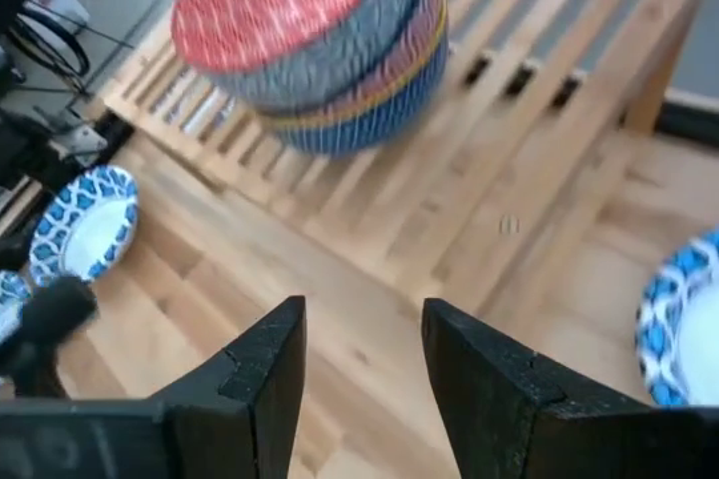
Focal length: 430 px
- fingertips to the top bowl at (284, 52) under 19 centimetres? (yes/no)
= yes
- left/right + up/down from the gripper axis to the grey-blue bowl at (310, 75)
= 1.7 centimetres to the left and 5.8 centimetres up
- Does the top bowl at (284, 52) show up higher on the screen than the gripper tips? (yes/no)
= yes
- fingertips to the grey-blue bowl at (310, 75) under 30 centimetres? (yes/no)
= yes
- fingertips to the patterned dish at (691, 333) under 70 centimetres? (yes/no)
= yes
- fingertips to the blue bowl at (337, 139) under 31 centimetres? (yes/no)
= yes
